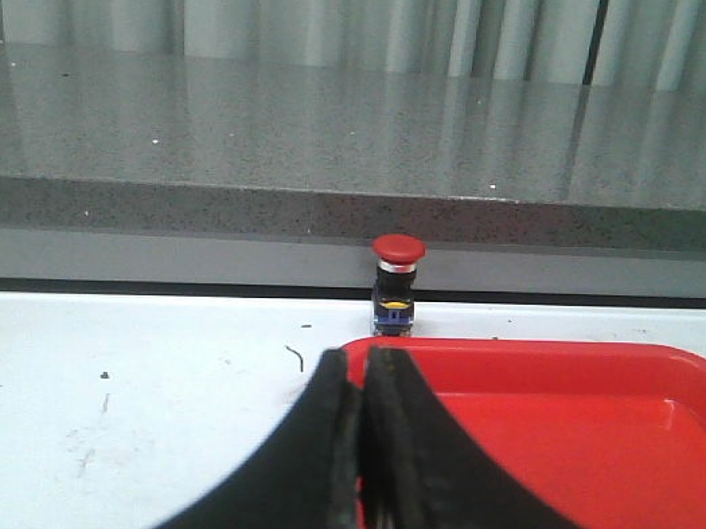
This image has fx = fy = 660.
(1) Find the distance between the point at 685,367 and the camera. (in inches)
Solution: Approximately 17 in.
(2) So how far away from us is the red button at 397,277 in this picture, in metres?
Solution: The depth is 0.47 m.
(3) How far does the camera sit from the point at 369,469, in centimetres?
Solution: Its depth is about 10 cm.
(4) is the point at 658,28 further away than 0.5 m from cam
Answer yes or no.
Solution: yes
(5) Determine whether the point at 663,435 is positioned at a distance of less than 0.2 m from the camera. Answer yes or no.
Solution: no
